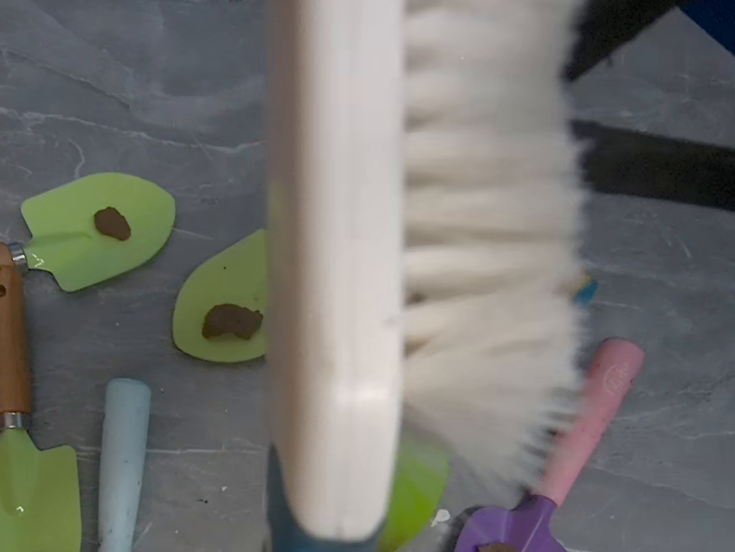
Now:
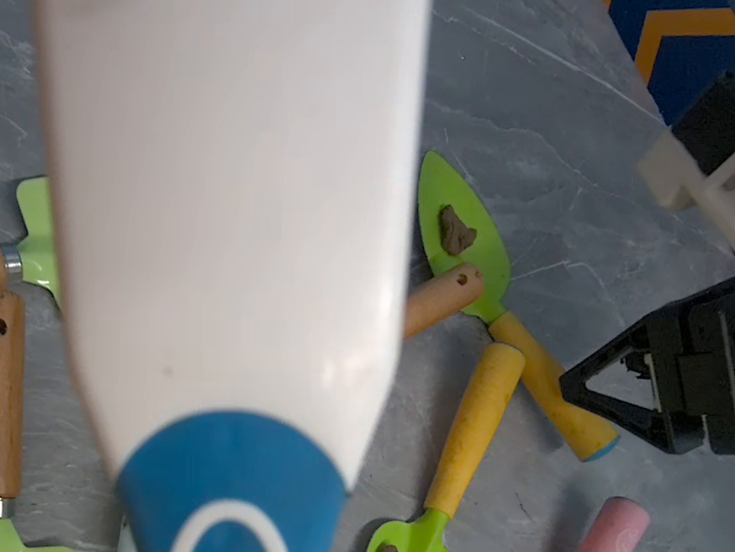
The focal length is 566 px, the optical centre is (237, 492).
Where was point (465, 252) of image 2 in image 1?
hidden
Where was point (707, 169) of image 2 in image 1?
moved
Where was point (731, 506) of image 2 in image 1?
out of view
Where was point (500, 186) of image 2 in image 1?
hidden
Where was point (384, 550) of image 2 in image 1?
hidden
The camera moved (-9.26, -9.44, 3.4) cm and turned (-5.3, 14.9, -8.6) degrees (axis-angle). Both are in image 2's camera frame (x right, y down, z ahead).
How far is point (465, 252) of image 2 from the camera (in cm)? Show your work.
Match in image 1: hidden, so can't triangulate
Depth: about 37.5 cm
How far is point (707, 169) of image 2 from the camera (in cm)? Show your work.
Match in image 1: it moved, so can't triangulate
Depth: about 24.8 cm
